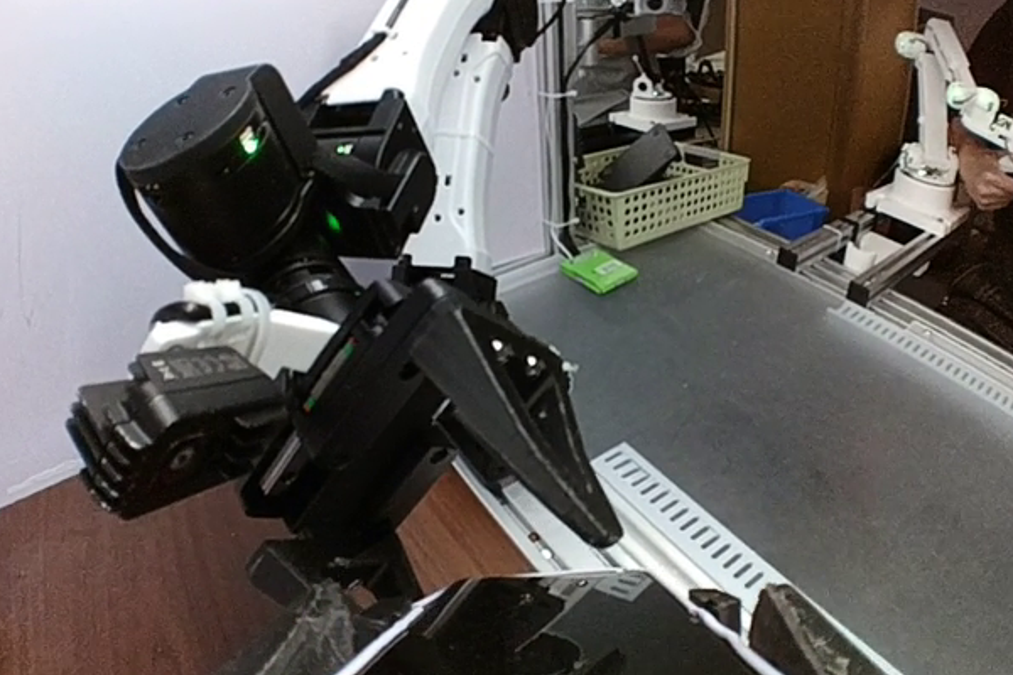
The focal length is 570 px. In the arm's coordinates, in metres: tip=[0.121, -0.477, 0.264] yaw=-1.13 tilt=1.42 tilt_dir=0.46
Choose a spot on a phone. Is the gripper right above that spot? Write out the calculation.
Phone: pixel (554, 660)
Where the gripper would land: (549, 625)
Error right in the picture ~ 0.001 m
Error up in the picture ~ -0.012 m
Picture right, in the arm's axes = (cos(yaw), sin(yaw)) = (cos(-1.13), sin(-1.13)) = (0.427, -0.904)
Picture up, in the arm's axes = (-sin(yaw), cos(yaw)) = (0.904, 0.427)
Move = error right * picture right + error up * picture up = 0.001 * (0.427, -0.904) + (-0.012) * (0.904, 0.427) = (-0.010, -0.006) m
Goal = tip + move = (0.121, -0.477) + (-0.010, -0.006) = (0.111, -0.483) m
Distance to move = sqrt((-0.010)**2 + (-0.006)**2) = 0.012 m
Lined up (within 0.02 m)? 0.012 < 0.02, so yes
